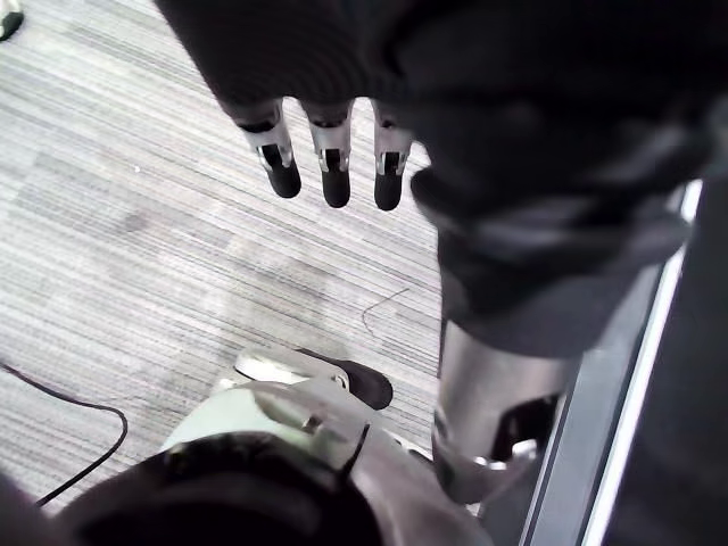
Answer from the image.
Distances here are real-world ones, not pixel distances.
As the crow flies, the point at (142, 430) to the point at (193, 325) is 16.8 centimetres.
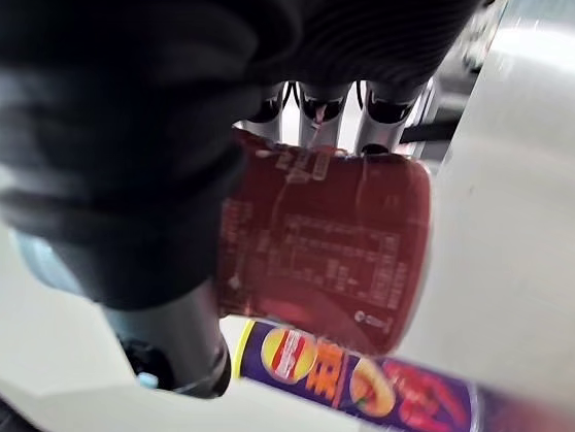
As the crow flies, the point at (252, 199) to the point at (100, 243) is 4.5 centimetres.
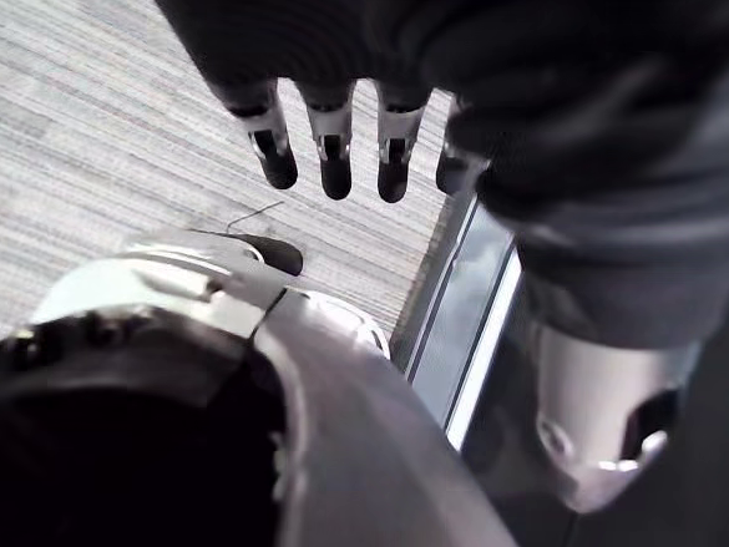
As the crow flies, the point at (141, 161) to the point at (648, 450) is 61.8 centimetres.
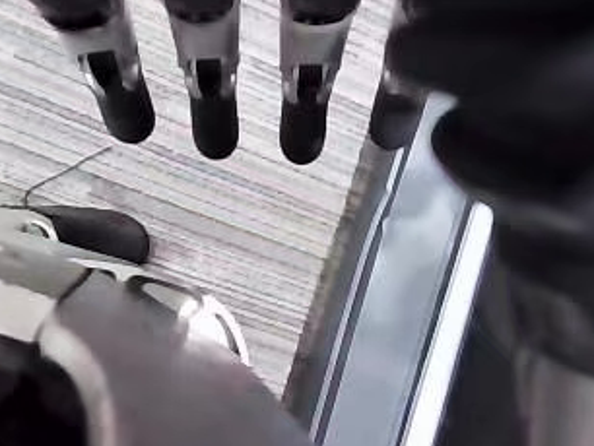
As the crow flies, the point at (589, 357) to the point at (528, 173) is 2.4 centimetres.
